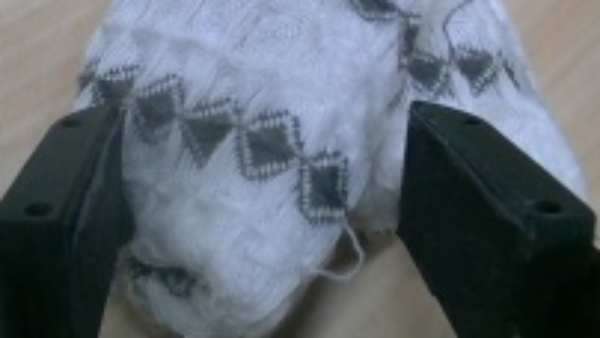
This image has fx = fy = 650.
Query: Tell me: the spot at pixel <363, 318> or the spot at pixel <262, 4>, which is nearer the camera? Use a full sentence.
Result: Between the spot at pixel <363, 318> and the spot at pixel <262, 4>, the one more in the foreground is the spot at pixel <262, 4>.
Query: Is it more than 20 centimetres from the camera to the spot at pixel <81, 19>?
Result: Nope.
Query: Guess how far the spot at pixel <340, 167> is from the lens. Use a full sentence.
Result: Relative to the camera, the spot at pixel <340, 167> sits at a depth of 9.2 centimetres.
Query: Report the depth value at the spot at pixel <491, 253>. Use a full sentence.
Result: From the look of it, the spot at pixel <491, 253> is 7.7 centimetres from the camera.
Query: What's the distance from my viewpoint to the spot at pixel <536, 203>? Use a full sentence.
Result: From where the picture was taken, the spot at pixel <536, 203> is about 7.4 centimetres away.
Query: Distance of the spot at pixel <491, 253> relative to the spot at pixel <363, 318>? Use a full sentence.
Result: Going straight from the spot at pixel <363, 318> to the spot at pixel <491, 253> covers 4.7 centimetres.
